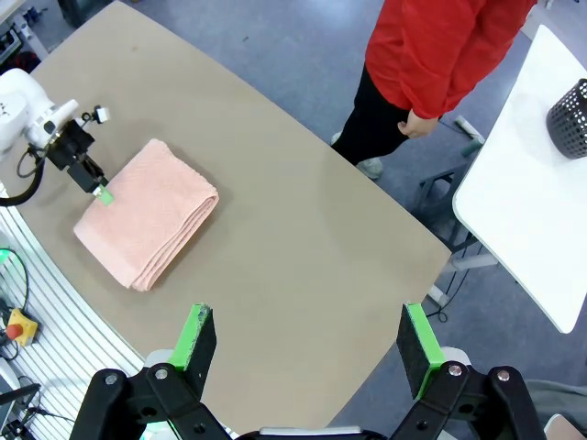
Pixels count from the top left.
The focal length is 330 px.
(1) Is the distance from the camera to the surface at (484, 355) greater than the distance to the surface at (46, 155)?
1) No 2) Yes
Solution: 2)
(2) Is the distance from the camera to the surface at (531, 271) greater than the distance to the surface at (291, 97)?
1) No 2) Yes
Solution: 1)
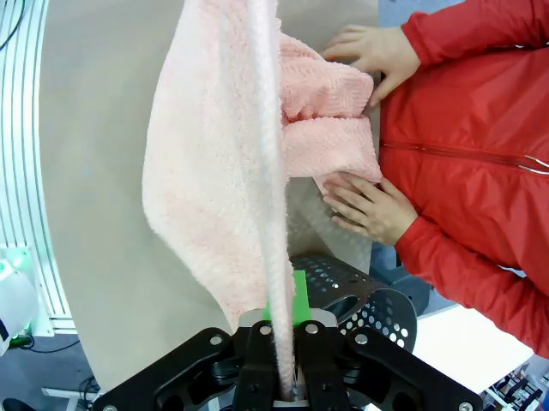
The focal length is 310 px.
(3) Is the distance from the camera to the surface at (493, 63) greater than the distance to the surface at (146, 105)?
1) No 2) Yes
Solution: 1)
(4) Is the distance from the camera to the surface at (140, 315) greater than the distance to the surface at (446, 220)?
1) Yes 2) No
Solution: 1)
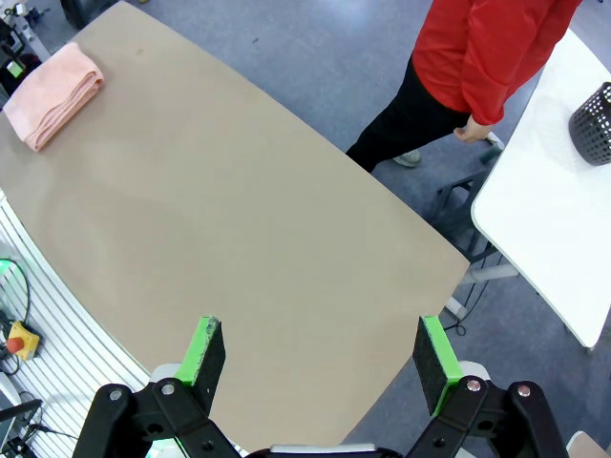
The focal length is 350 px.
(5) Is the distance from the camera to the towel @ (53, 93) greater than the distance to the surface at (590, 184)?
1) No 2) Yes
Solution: 1)
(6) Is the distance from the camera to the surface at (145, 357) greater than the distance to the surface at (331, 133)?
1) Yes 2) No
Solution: 2)
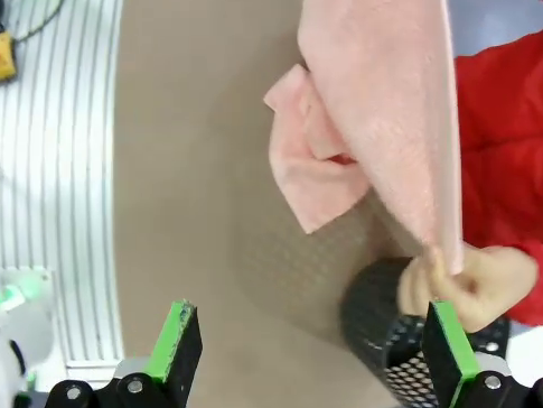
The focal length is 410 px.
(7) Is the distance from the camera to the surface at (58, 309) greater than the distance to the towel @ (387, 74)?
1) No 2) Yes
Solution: 2)
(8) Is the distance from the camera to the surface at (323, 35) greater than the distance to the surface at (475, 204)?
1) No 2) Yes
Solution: 1)
